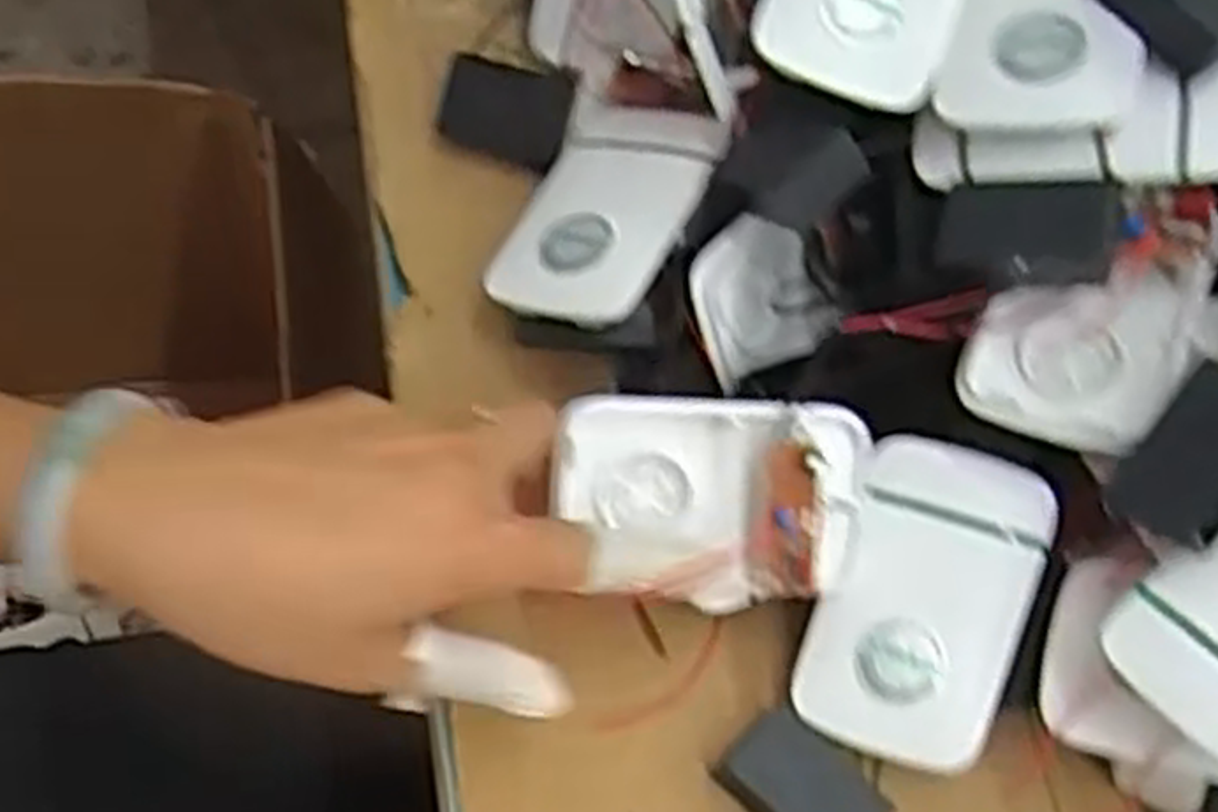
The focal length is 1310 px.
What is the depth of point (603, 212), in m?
0.46
